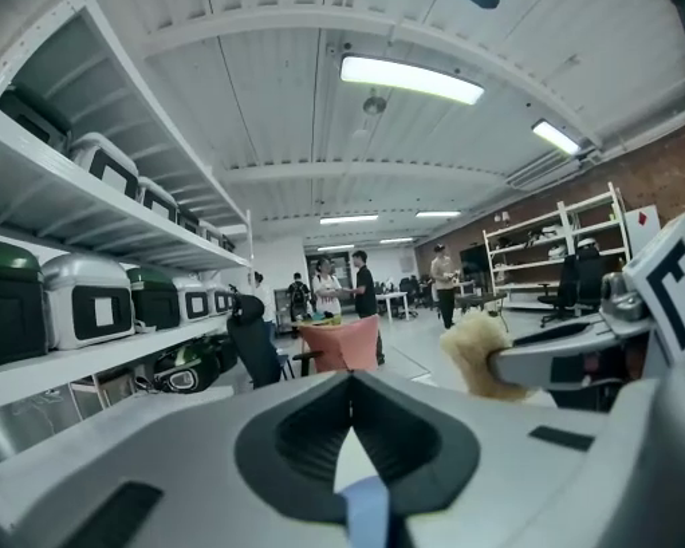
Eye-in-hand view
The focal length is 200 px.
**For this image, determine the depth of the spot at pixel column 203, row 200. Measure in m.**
1.26 metres, roughly.

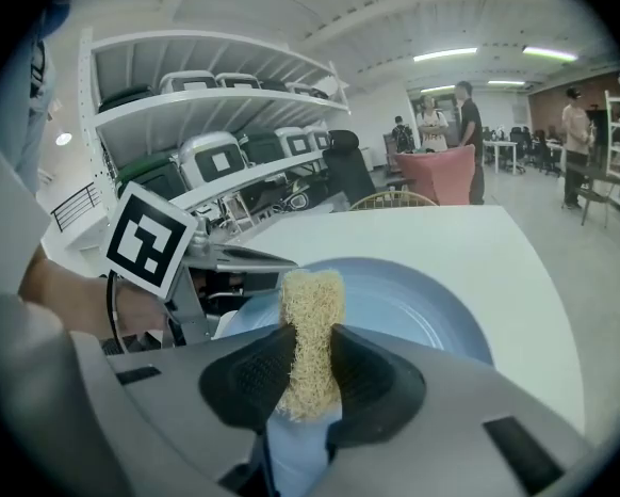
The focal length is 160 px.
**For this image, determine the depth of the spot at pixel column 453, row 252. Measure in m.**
0.22 metres, roughly.

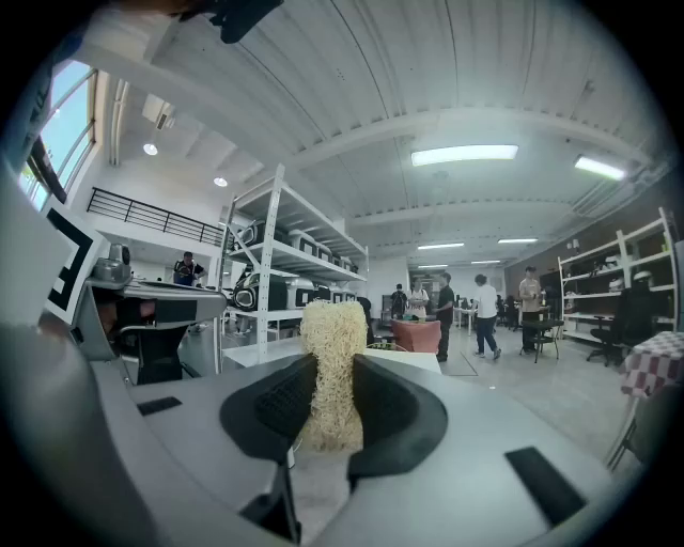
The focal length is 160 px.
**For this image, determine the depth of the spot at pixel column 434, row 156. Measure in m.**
1.30 metres, roughly.

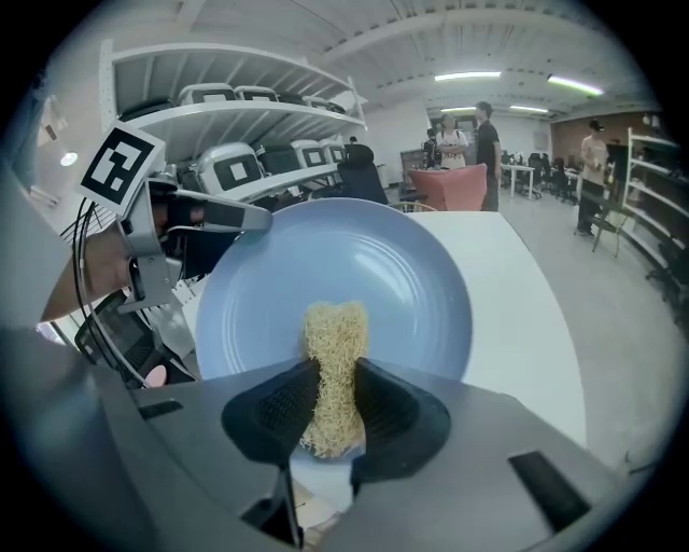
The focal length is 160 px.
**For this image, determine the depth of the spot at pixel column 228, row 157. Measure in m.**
0.56 metres, roughly.

